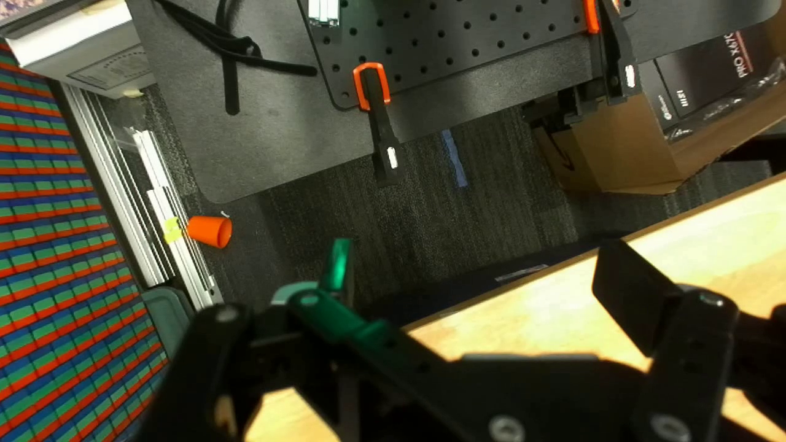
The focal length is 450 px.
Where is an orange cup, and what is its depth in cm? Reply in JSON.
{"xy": [209, 229], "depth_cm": 112.7}
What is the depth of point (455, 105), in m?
0.461
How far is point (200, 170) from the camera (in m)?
0.456
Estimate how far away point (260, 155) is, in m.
0.458
